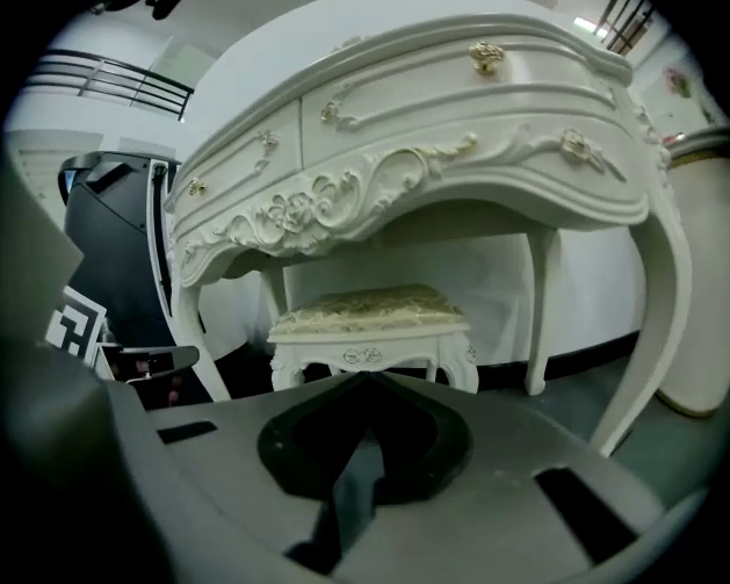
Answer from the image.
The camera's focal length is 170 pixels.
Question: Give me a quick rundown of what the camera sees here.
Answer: A wide-angle view past a dark gripper of an ornate white desk with carved floral trim and a matching cushioned stool beneath it, with railings and a dark object in the background.

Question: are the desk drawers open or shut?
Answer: The desk drawers are shut.

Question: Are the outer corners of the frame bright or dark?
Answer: dark, heavy vignetting

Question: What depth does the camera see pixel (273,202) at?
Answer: approx. 6.7 in

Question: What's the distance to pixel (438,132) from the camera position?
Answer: approx. 3.9 in

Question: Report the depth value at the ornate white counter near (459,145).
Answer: approx. 3.7 in

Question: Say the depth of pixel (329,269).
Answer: approx. 24.7 in

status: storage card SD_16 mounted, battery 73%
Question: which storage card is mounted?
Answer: SD_16

